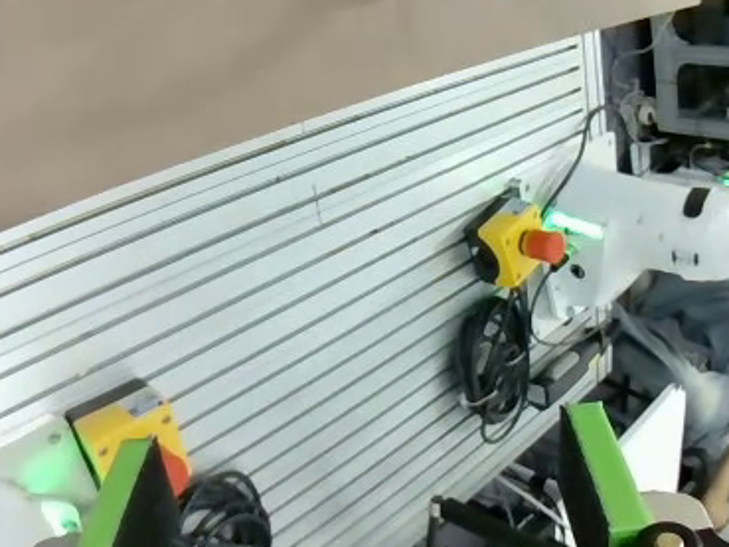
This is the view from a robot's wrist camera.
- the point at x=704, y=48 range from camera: 2.330 metres
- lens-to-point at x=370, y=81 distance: 0.504 metres
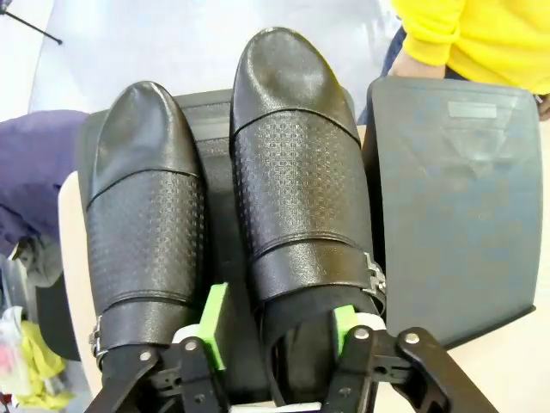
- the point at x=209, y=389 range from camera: 0.086 metres
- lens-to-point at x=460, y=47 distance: 0.391 metres
